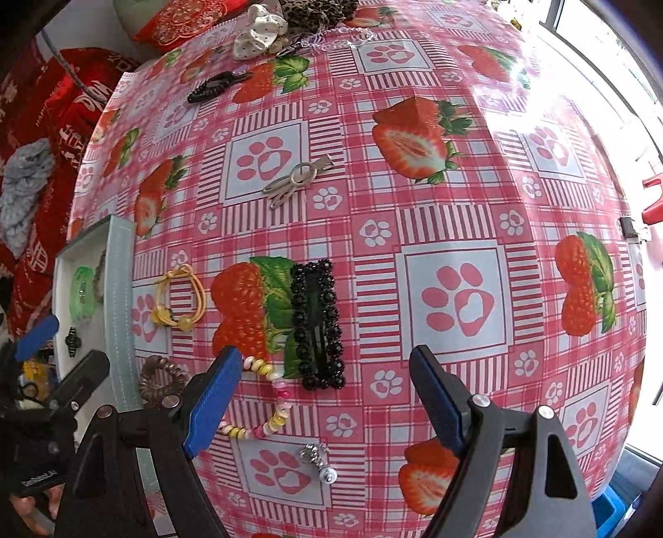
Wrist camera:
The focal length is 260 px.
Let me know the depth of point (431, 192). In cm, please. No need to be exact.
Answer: Around 15 centimeters.
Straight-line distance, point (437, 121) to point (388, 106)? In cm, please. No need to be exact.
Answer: I'd say 4 centimeters.
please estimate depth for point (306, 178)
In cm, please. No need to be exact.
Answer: Roughly 17 centimeters.
